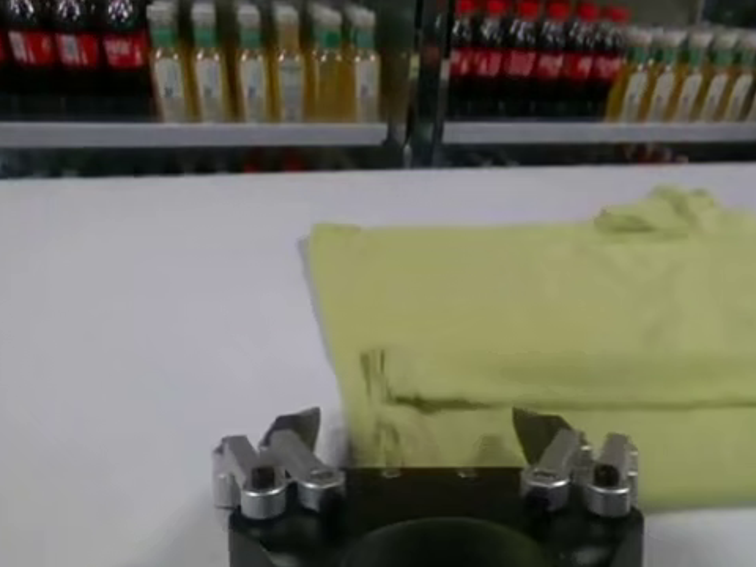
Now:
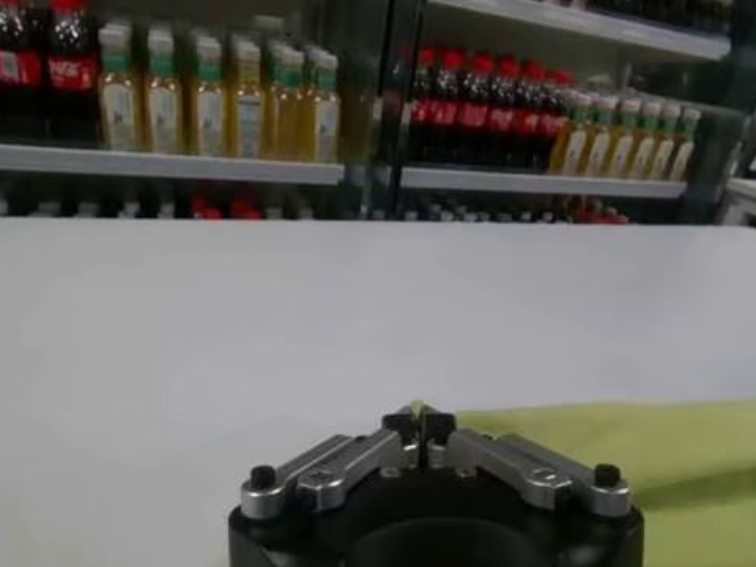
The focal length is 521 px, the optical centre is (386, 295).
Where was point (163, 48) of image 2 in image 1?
[206, 19]
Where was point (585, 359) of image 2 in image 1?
[588, 296]
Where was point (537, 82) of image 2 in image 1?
[591, 22]
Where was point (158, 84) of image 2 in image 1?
[203, 55]
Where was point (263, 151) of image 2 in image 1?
[306, 116]
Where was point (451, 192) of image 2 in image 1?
[498, 147]
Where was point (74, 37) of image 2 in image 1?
[125, 15]
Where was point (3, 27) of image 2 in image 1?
[63, 13]
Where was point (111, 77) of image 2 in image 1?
[160, 53]
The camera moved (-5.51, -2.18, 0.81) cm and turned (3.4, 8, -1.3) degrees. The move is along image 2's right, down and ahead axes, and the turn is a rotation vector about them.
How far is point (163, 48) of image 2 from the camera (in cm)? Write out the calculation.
In image 1: (206, 19)
Lens distortion: small
Without the rotation = (206, 19) rotated by (-3.4, -8, 1.3) degrees = (133, 38)
Shift in x = 133 - 163 = -30 px
Pixels from centre = 133 - 386 = -253 px
Depth = (focal length * move right - pixels from centre * move ahead) / shift = (521 * (-5.51) - (-253) * 0.81) / (-30) = (-2870.71 - (-204.93)) / (-30) = -2665.78 / (-30) = 88.9 cm
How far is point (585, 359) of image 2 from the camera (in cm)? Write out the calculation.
In image 1: (588, 296)
Lens distortion: small
Without the rotation = (588, 296) rotated by (-3.4, -8, 1.3) degrees = (508, 330)
Shift in x = 508 - 585 = -77 px
Pixels from centre = 508 - 386 = 122 px
Depth = (focal length * move right - pixels from centre * move ahead) / shift = (521 * (-5.51) - 122 * 0.81) / (-77) = (-2870.71 - 98.82) / (-77) = -2969.53 / (-77) = 38.6 cm
